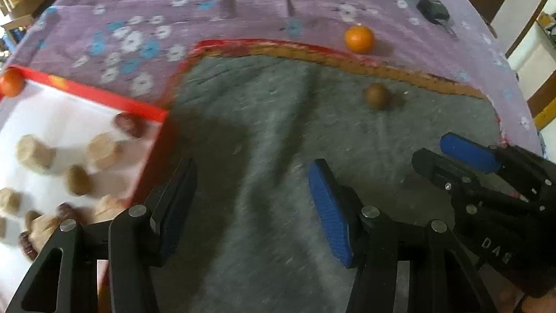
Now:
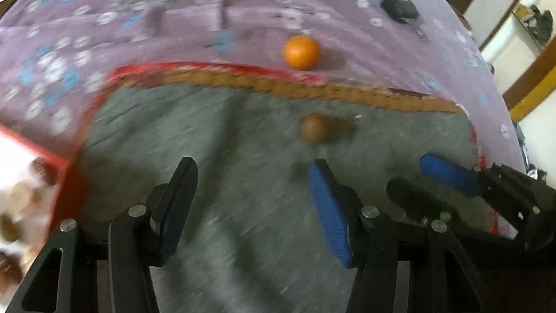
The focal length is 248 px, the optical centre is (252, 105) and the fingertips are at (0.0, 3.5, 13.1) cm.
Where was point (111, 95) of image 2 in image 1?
[198, 62]
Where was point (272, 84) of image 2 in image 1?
[339, 61]
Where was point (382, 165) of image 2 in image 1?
[425, 133]
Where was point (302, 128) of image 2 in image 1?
[366, 96]
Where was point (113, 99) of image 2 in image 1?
[201, 66]
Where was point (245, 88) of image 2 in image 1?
[318, 63]
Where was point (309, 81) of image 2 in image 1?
[367, 61]
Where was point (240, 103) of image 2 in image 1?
[316, 74]
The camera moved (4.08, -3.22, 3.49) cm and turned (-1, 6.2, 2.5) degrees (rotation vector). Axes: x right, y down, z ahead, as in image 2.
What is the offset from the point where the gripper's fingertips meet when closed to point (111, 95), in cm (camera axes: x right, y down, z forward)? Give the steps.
Match in image 1: (198, 62)
Lens distortion: too large to triangulate
Depth ≈ 17.9 cm
Right of the camera ≈ -11.5 cm
Down from the camera ≈ -0.8 cm
Offset = (right, down, depth) - fingertips = (-11.5, -0.8, 17.9) - (0.0, 3.5, 13.1) = (-11.5, -4.3, 4.8) cm
Between the fingers? no
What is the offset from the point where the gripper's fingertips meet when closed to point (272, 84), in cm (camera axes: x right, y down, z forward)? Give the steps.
Match in image 1: (339, 61)
Lens distortion: too large to triangulate
Depth ≈ 19.7 cm
Right of the camera = (x - centre x) * depth / focal length = (272 - 252) * 19.7 / 248 = 1.6 cm
Down from the camera = (y - centre y) * depth / focal length = (84 - 105) * 19.7 / 248 = -1.7 cm
Offset = (right, down, depth) - fingertips = (1.6, -1.7, 19.7) - (0.0, 3.5, 13.1) = (1.6, -5.2, 6.6) cm
Between the fingers? no
